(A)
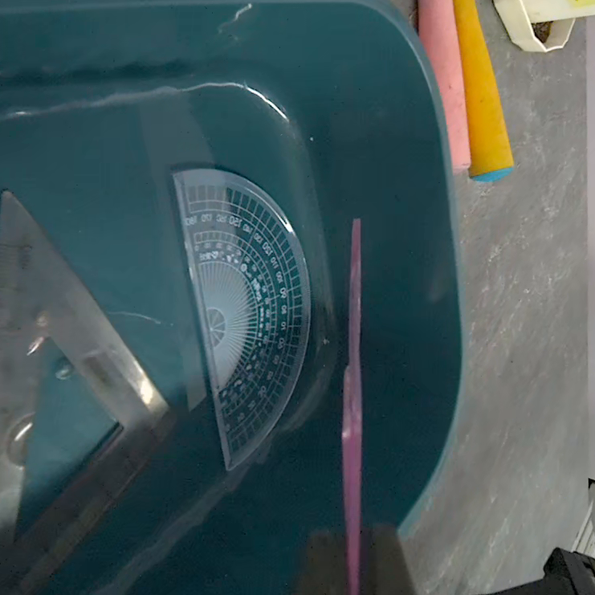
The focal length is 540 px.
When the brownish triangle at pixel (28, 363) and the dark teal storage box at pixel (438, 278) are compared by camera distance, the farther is the dark teal storage box.
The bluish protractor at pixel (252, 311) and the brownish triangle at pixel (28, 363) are 7.9 cm apart.
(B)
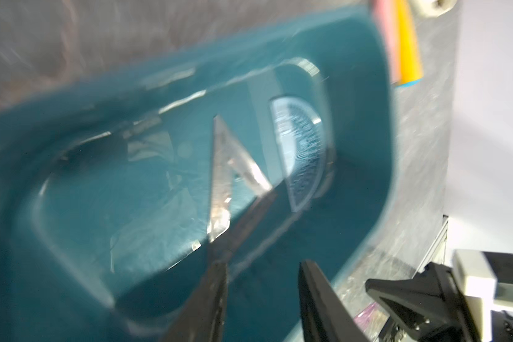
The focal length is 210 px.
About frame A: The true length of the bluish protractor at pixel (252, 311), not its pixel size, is 9.6 cm.
